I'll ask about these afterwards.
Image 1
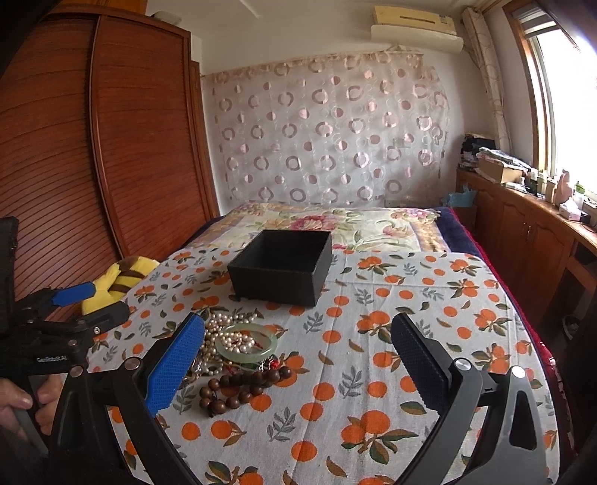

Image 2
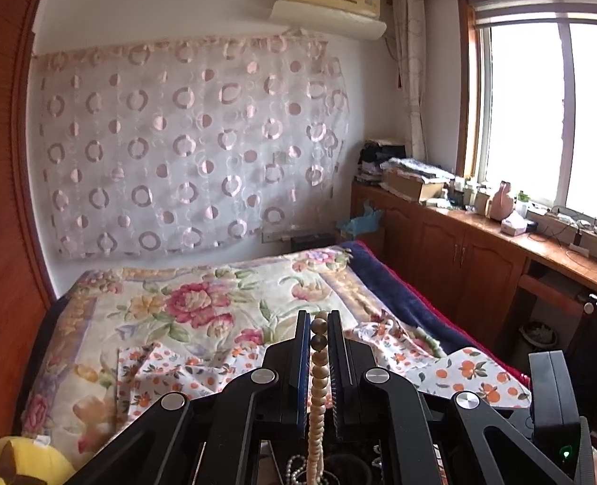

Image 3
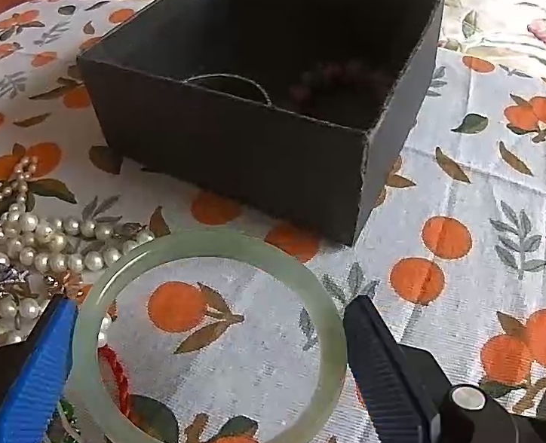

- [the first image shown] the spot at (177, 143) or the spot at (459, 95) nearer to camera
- Of the spot at (459, 95) and the spot at (177, 143), the one nearer the lens is the spot at (177, 143).
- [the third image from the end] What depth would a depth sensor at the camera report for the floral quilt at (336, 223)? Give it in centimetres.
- The camera is separated from the floral quilt at (336, 223) by 125.2 cm.
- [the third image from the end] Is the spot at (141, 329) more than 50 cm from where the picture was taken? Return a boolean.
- False
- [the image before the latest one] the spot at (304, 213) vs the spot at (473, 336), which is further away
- Between the spot at (304, 213) and the spot at (473, 336), the greater distance from the camera belongs to the spot at (304, 213).
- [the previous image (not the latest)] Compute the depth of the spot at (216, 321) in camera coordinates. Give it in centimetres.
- From the lens, the spot at (216, 321) is about 98.2 cm away.
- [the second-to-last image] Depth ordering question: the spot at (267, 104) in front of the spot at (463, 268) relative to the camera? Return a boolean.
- False
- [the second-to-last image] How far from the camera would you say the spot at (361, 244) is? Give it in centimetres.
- Seen from the camera, the spot at (361, 244) lies at a depth of 157.5 cm.
